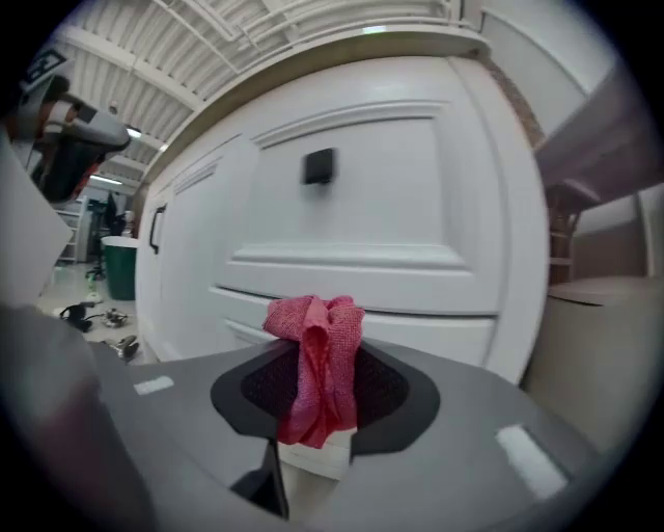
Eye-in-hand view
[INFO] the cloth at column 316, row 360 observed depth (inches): 3.5
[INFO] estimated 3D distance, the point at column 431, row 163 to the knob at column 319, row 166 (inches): 3.7
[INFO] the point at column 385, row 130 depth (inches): 4.6
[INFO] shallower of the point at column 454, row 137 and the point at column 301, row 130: point at column 454, row 137
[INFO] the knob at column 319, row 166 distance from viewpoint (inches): 4.5
